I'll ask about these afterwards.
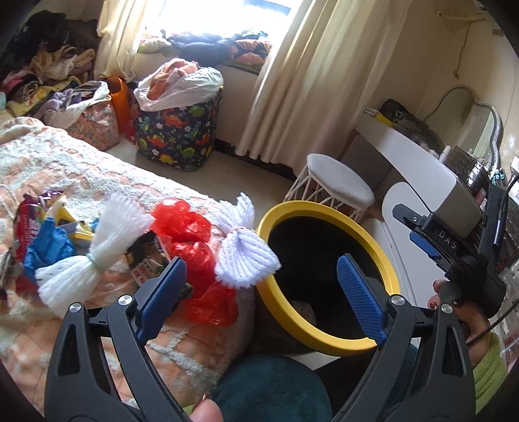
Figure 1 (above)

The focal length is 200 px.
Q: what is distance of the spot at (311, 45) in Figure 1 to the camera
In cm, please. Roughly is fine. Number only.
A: 82
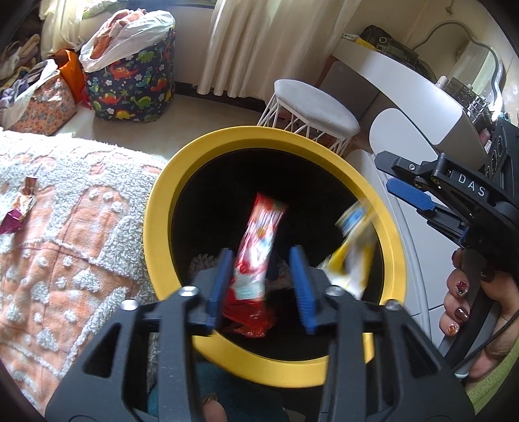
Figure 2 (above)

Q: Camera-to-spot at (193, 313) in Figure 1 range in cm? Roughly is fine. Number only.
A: 15
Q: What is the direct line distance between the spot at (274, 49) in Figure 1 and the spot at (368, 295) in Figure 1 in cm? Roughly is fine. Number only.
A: 121
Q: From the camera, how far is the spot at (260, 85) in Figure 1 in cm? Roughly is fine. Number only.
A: 101
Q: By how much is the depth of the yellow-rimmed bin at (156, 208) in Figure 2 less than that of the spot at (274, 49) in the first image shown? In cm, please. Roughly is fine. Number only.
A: 73
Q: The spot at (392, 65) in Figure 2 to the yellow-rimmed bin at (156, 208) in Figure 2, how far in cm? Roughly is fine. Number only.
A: 79
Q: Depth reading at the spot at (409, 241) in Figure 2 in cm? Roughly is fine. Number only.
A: 37
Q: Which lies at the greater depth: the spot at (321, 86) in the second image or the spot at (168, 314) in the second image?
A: spot at (321, 86) in the second image
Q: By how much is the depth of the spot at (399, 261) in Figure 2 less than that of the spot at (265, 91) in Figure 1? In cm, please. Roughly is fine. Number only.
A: 82
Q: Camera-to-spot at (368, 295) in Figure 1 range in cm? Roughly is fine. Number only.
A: 7
